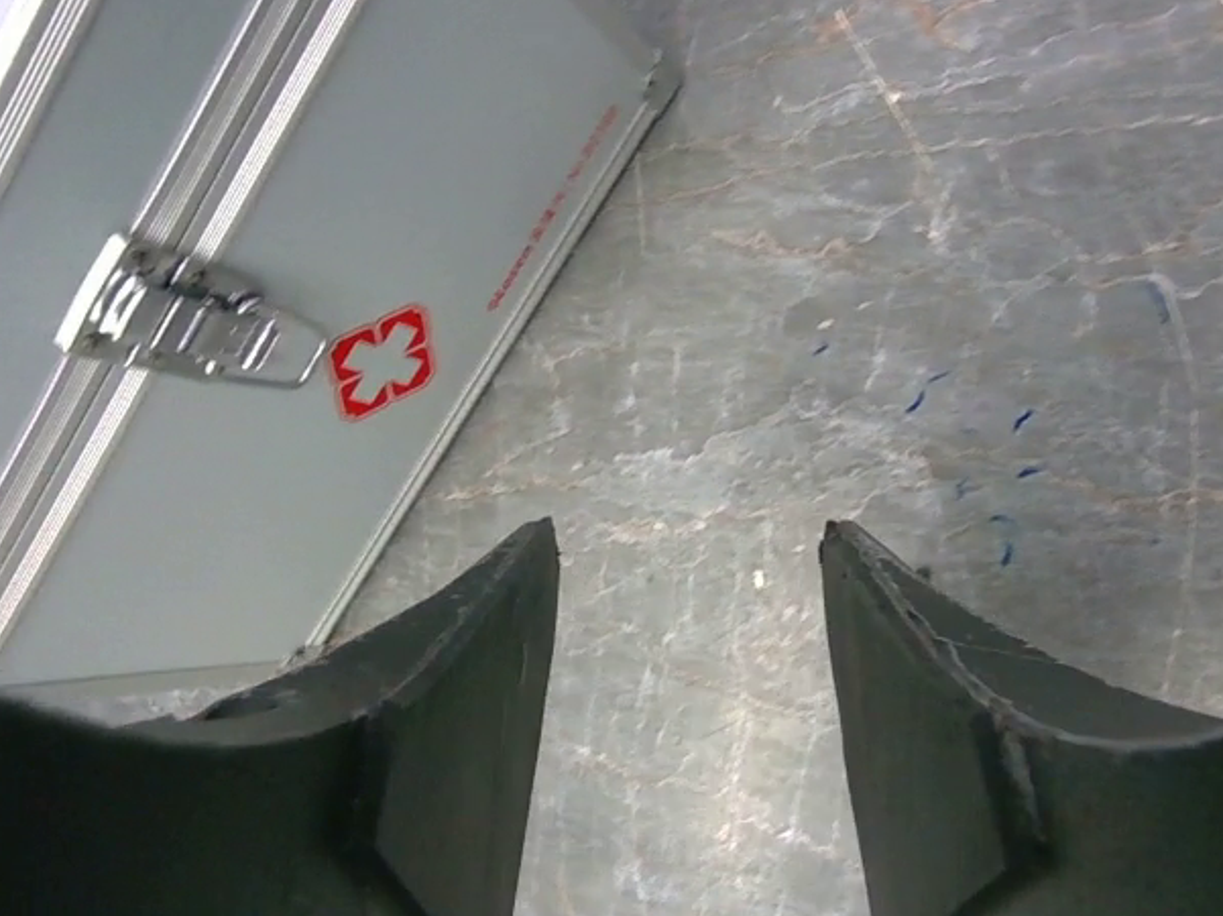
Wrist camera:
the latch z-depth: 196 millimetres
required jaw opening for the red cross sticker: 30 millimetres
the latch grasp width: 27 millimetres
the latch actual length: 58 millimetres
